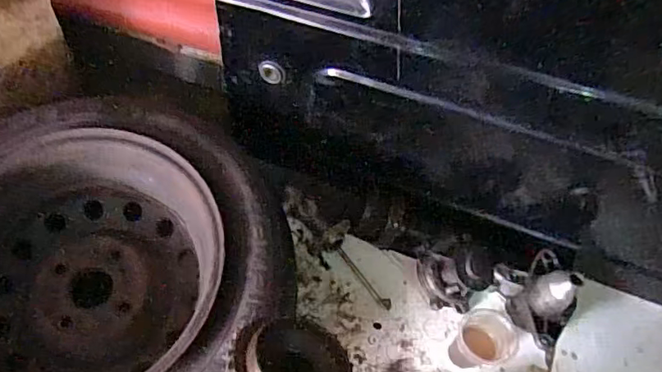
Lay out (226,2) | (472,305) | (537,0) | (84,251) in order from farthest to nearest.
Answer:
(472,305), (84,251), (226,2), (537,0)

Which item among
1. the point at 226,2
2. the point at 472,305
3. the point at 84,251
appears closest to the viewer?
the point at 226,2

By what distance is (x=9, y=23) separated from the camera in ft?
2.31

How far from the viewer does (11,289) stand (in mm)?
641

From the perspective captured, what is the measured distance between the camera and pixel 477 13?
58.6cm

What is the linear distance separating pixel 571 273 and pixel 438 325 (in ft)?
0.58

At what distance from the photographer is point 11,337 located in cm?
60.5

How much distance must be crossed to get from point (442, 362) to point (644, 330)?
0.899ft

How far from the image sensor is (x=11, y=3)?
0.70 metres

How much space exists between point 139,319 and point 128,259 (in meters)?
0.09

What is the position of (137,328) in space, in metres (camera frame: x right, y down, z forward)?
(-0.262, 0.193, 0.683)

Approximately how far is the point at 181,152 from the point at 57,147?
0.613ft

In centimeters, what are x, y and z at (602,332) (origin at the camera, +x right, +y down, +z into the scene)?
(36.1, 20.3, 80.6)

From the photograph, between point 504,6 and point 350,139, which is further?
point 350,139

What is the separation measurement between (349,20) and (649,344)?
58.8 cm

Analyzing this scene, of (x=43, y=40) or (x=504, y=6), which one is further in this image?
(x=43, y=40)

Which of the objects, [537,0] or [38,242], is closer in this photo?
[537,0]

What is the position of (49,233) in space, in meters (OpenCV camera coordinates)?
(-0.399, 0.066, 0.702)

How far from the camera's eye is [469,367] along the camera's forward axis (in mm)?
765

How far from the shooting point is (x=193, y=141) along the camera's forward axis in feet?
2.34

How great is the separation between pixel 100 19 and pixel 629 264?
0.88 meters

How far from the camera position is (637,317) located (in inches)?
32.26

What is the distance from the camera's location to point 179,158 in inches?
27.12
